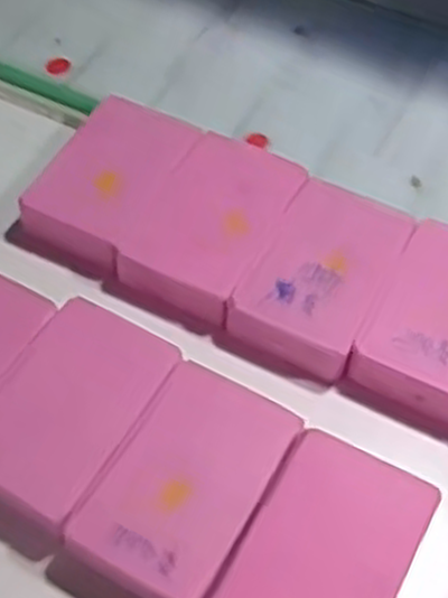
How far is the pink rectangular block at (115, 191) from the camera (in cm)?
33.7
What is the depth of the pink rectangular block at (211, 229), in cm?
32.5
